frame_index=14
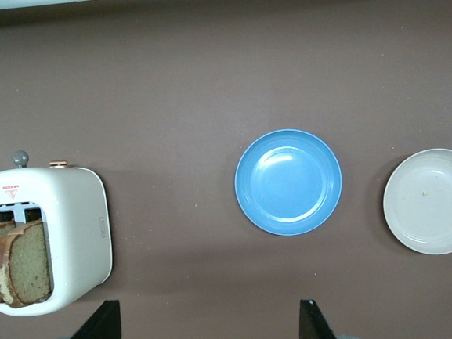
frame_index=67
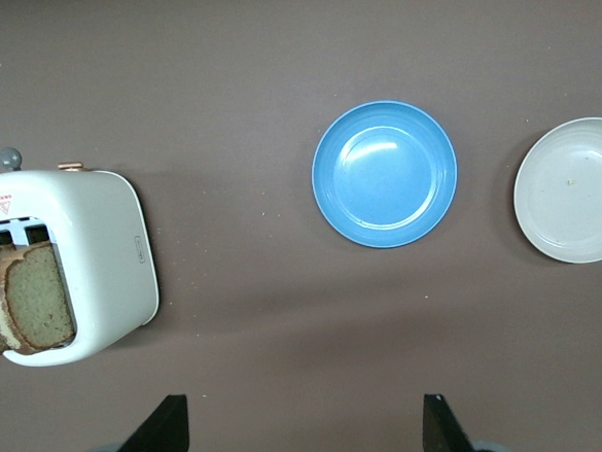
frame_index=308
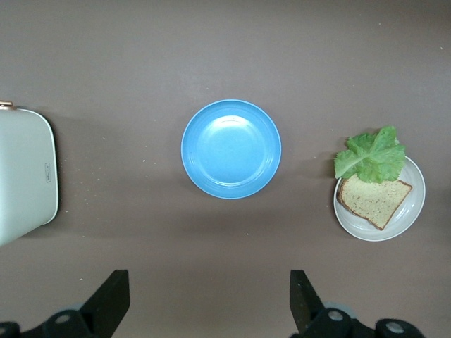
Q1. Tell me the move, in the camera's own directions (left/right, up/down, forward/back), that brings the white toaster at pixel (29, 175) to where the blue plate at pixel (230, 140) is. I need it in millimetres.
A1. right: 347; up: 70; forward: 92

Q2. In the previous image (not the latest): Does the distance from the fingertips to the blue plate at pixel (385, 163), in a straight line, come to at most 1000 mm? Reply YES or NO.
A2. YES

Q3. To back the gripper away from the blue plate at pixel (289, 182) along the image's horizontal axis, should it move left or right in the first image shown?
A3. left

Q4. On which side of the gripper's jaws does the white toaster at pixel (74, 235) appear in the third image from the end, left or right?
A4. left

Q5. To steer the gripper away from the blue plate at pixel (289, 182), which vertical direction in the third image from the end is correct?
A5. down

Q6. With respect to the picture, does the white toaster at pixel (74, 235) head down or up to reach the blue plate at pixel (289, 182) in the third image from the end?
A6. up

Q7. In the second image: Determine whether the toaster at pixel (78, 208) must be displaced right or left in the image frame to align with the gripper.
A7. right

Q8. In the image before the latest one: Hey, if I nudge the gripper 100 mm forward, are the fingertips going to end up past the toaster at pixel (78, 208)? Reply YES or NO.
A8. NO

